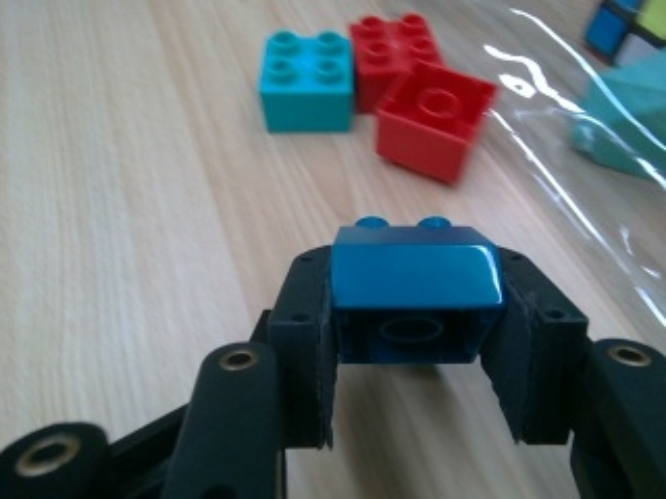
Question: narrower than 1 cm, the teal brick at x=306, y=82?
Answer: nope

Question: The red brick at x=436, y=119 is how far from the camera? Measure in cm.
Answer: 14.3

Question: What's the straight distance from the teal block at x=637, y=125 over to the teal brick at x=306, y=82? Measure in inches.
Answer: 4.3

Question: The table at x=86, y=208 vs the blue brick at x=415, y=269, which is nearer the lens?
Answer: blue brick

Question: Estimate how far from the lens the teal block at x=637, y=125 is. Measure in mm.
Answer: 147

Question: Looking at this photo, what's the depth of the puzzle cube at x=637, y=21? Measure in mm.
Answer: 175

